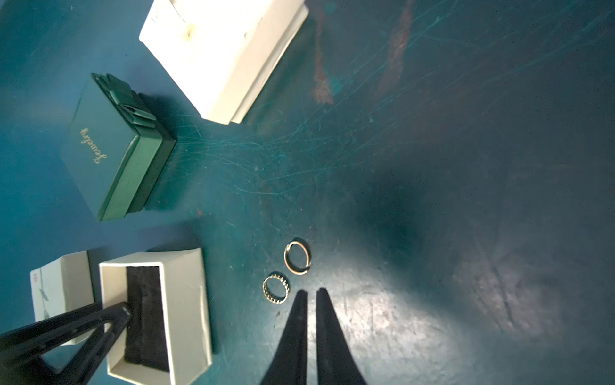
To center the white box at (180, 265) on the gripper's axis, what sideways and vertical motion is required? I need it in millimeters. 100 mm left, 34 mm down
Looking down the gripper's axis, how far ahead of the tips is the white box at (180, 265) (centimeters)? approx. 5.7 cm
